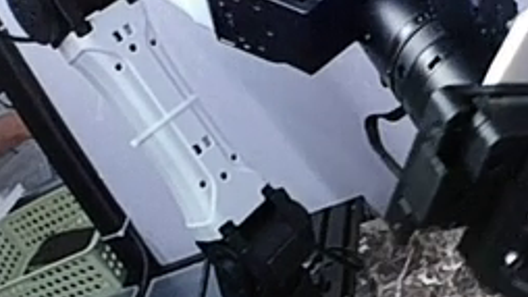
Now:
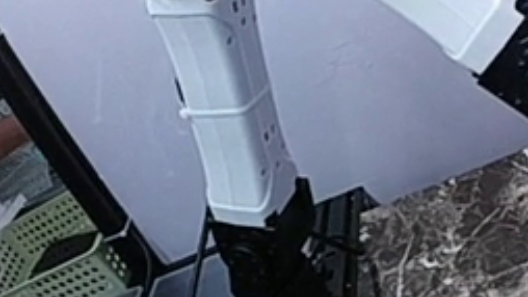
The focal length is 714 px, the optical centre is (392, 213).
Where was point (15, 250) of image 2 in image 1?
[12, 242]
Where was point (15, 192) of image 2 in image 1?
[14, 182]
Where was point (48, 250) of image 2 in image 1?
[45, 243]
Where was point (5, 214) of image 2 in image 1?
[3, 204]
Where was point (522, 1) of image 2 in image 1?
moved
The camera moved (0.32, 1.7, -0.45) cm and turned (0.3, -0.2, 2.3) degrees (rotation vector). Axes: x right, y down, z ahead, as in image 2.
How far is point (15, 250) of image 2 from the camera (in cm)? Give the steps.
Same point in image 1: (12, 242)
Lens distortion: too large to triangulate
Estimated depth ≈ 102.3 cm
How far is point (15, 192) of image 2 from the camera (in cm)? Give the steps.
Same point in image 1: (14, 182)
Lens distortion: too large to triangulate
Estimated depth ≈ 125.8 cm
